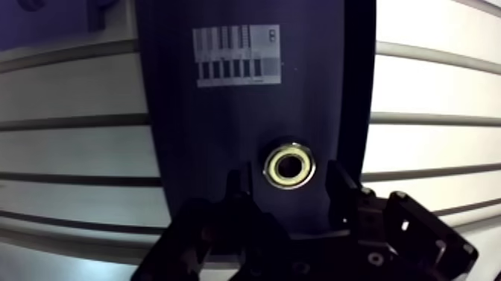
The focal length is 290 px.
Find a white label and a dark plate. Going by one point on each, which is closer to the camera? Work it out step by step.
White label: pixel (237, 55), depth: about 16.2 cm
Dark plate: pixel (202, 134), depth: about 18.3 cm
Compare the depths: 16.2 < 18.3
Closer: white label
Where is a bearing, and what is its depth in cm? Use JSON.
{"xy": [289, 164], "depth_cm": 18.6}
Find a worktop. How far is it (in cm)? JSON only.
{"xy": [74, 90], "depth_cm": 17.4}
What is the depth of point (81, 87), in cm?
17.4
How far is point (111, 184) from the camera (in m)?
0.210
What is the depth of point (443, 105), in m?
0.183
